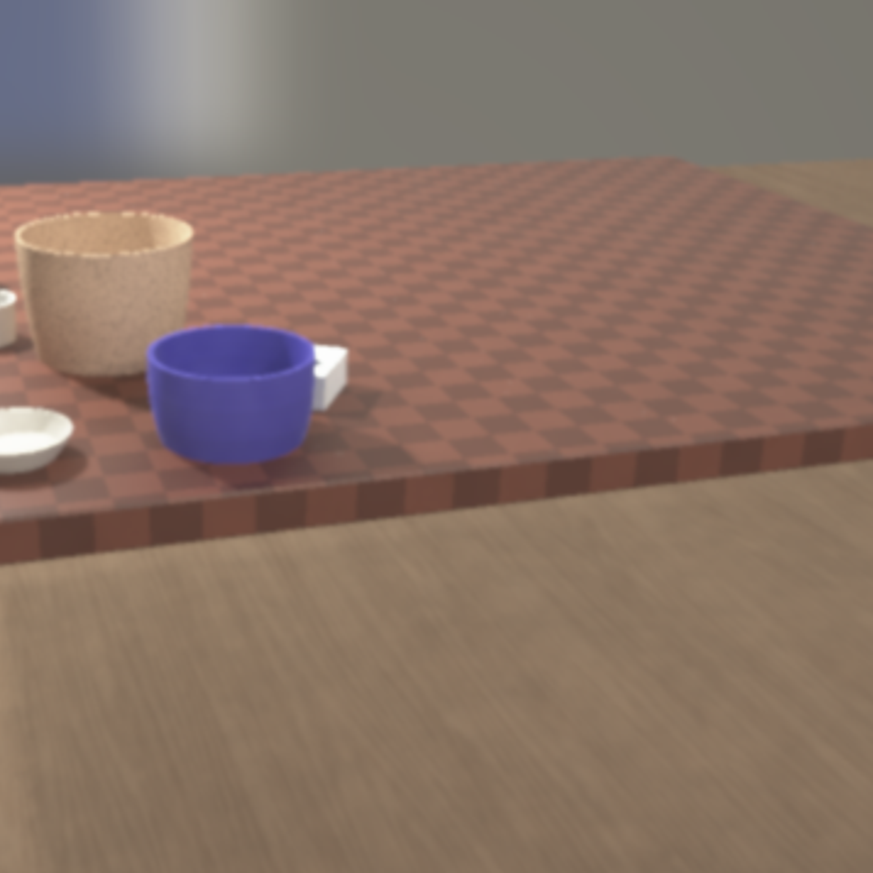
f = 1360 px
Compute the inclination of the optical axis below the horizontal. 22 degrees
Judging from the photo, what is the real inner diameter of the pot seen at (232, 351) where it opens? 4.0 inches
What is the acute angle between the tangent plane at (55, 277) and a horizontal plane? 87 degrees
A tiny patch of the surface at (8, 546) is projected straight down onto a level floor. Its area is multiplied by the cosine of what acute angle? 90 degrees
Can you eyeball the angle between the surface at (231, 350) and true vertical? 2 degrees
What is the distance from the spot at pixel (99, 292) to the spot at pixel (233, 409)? 7.3 inches
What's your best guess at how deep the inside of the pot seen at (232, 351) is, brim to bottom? 2.1 inches
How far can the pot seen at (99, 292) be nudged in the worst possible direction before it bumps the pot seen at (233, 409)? 3.0 inches
